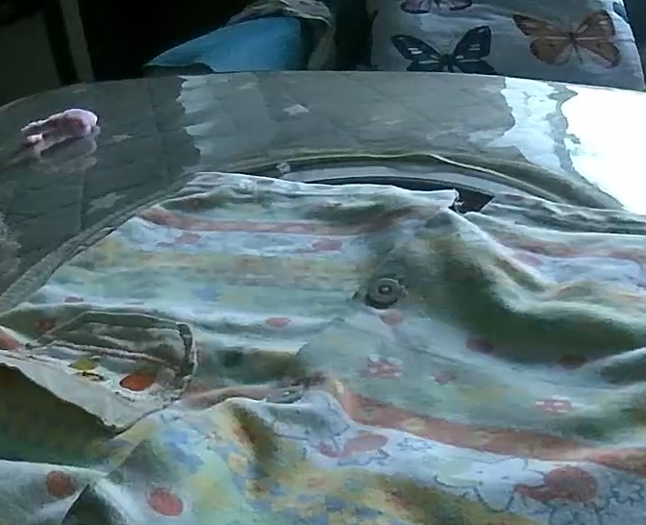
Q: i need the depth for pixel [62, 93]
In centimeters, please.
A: 77.6
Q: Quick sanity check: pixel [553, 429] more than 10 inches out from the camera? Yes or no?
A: No.
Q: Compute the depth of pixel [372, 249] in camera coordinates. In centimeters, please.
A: 31.7
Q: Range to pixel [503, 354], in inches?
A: 9.4
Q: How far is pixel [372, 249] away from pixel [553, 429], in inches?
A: 5.5
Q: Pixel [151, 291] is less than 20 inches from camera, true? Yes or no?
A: Yes.
